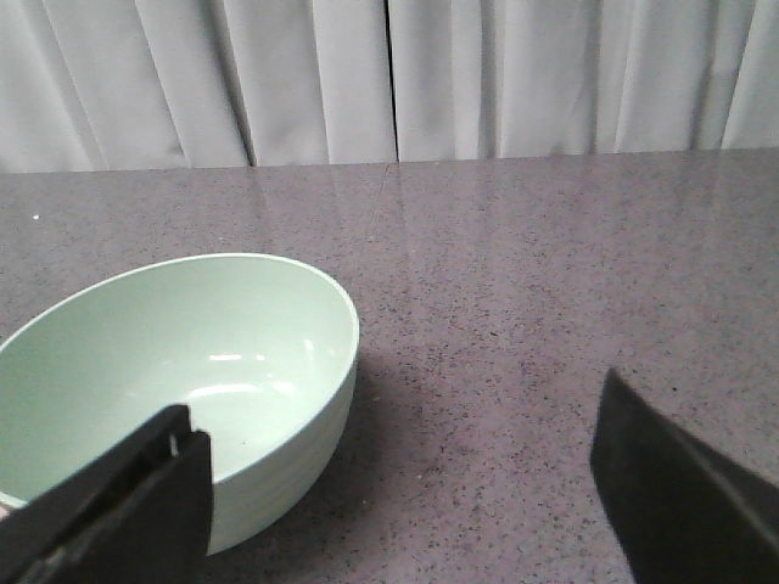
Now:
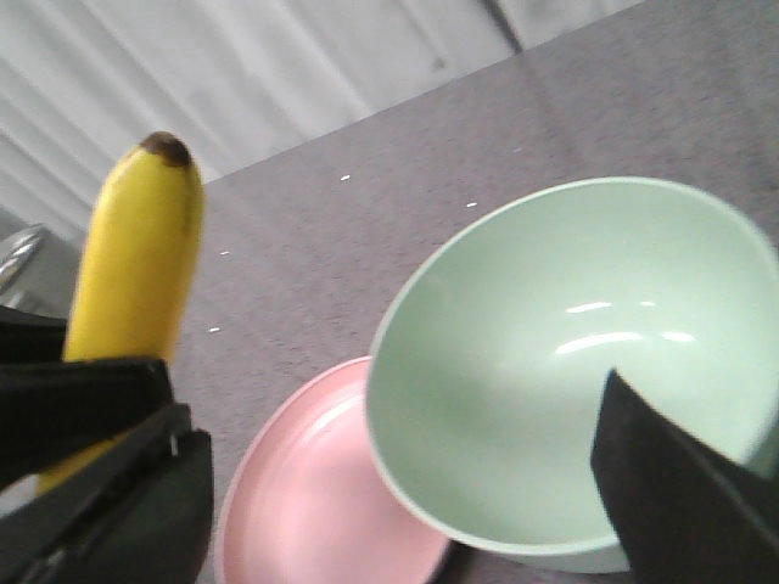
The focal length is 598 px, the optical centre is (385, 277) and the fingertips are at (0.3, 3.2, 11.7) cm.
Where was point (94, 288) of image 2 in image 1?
out of view
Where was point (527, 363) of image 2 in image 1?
[156, 396]
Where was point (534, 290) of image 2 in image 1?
[188, 334]
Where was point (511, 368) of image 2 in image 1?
[140, 397]
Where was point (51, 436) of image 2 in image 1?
out of view
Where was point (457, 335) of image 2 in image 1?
[98, 358]
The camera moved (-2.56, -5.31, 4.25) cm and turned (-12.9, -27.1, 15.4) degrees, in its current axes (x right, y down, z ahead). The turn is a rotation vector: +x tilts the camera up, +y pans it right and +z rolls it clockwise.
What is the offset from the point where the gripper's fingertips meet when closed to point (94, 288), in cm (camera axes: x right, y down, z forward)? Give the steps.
Same point in image 1: out of view, so can't triangulate
Estimated depth ≈ 18.1 cm
Right of the camera = (x − centre x) × depth / focal length = (94 − 385) × 18.1 / 598 = -8.8 cm
Down from the camera = (y − centre y) × depth / focal length = (288 − 277) × 18.1 / 598 = 0.3 cm
Offset = (right, down, depth) − fingertips = (-8.8, 0.3, 18.1) − (0.3, 3.2, 11.7) = (-9.1, -2.9, 6.4) cm
Between the fingers? no
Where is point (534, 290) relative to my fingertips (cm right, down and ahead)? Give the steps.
Same point in image 1: (188, 334)
Lens distortion: small
With the camera's turn undone = (188, 334) rotated by (12.9, 27.1, -15.4) degrees = (479, 209)
Disparity in y = 209 − 290 = -81 px
Pixels from centre = 209 − 277 = -68 px
Depth = (focal length × move down − pixels from centre × move ahead) / disparity = (598 × (-5.31) − (-68) × 4.25) / (-81) = (-3175.38 − (-289)) / (-81) = -2886.38 / (-81) = 35.6 cm
Right of the camera = (x − centre x) × depth / focal length = (534 − 385) × 35.6 / 598 = 8.9 cm
Down from the camera = (y − centre y) × depth / focal length = (290 − 277) × 35.6 / 598 = 0.8 cm
Offset = (right, down, depth) − fingertips = (8.9, 0.8, 35.6) − (0.3, 3.2, 11.7) = (8.6, -2.4, 23.9) cm
Between the fingers? no
